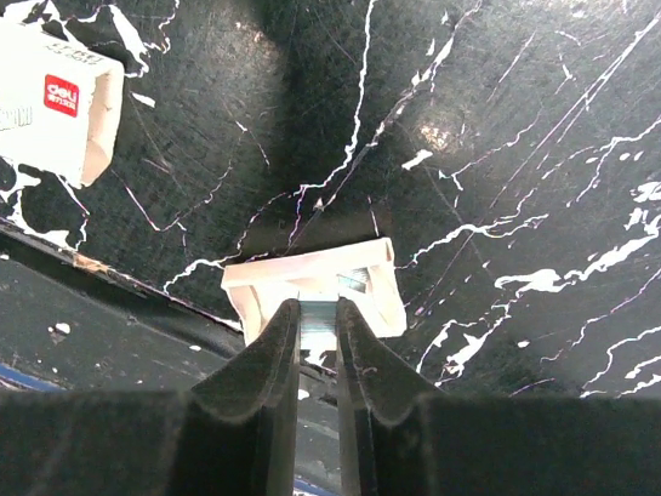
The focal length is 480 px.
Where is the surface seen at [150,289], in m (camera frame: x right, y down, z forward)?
(-0.065, 0.015, 0.170)

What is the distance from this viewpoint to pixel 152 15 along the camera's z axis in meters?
0.117

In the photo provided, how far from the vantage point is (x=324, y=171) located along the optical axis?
5.51 inches

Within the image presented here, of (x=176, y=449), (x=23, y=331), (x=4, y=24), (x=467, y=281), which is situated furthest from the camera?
(x=23, y=331)

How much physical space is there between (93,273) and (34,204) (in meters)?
0.035

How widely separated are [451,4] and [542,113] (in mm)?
38

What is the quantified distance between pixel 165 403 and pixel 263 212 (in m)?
0.117

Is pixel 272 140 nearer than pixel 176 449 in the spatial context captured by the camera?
No

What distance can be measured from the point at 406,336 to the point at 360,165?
7.1 cm

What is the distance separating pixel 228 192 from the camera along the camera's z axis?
0.476 ft

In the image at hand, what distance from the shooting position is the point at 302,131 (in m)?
0.133

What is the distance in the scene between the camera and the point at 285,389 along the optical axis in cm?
8.4

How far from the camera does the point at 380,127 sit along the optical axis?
132mm

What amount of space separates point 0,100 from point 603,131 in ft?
0.507

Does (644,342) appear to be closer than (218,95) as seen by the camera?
No

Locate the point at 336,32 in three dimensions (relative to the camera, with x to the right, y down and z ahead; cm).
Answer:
(0.1, -5.4, 11.8)

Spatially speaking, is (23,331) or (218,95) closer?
(218,95)

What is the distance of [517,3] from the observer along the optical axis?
11.3 centimetres

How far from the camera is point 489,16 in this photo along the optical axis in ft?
0.377

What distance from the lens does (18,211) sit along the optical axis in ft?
0.497

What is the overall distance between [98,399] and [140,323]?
163mm

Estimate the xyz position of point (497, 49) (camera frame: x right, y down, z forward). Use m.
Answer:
(0.042, -0.050, 0.119)

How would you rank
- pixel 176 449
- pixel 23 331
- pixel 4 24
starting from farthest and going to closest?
pixel 23 331 → pixel 4 24 → pixel 176 449
